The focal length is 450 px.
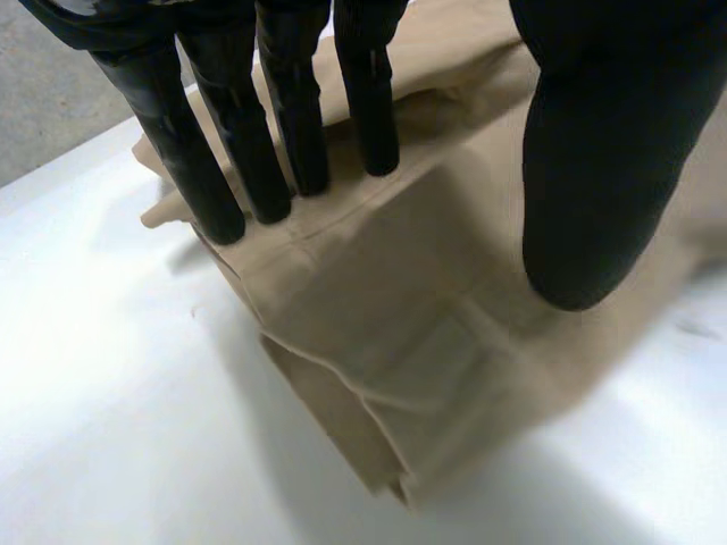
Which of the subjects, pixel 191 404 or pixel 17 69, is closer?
pixel 191 404

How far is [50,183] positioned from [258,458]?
450mm

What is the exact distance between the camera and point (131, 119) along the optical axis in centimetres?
60.2

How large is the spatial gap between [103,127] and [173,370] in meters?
0.442

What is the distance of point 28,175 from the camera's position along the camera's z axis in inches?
22.18

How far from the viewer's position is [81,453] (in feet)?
0.961

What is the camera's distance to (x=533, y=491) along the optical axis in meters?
0.232

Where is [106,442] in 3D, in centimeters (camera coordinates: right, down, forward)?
(-17.3, 11.1, 29.5)

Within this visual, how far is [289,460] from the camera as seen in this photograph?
0.263m

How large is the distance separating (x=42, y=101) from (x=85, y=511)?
517 mm

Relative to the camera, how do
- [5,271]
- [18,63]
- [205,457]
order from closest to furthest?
[205,457]
[5,271]
[18,63]

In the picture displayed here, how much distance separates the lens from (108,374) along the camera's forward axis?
12.99 inches

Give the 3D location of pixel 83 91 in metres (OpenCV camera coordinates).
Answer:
(-0.363, -0.239, 0.571)

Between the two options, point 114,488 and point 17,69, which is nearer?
point 114,488

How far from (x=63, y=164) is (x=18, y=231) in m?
0.128

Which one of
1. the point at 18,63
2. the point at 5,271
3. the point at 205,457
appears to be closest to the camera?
the point at 205,457

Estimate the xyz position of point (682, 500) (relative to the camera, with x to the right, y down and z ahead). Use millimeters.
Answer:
(157, 111, 219)

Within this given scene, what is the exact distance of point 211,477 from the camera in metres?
0.266

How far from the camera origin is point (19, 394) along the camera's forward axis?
334 millimetres

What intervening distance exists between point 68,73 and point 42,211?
0.200m

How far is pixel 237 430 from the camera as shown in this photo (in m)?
0.279

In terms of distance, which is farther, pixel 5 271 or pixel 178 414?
pixel 5 271

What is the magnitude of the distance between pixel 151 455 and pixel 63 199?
1.152ft
